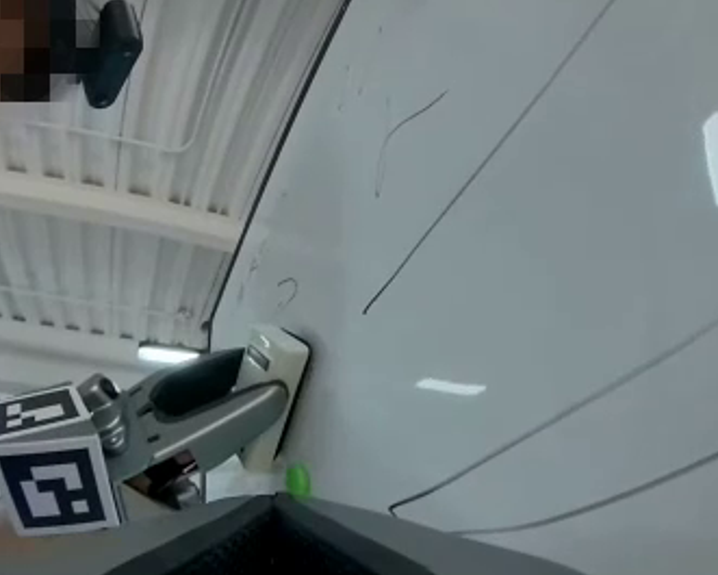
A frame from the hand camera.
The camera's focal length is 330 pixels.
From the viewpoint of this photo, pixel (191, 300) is 223.6 cm away.
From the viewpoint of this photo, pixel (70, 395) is 15.3 cm away.
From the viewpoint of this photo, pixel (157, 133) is 133.3 cm away.
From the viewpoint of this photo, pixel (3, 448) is 9.1 cm away.
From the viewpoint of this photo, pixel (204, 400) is 24.0 cm away.
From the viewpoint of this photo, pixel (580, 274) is 9.8 cm away.
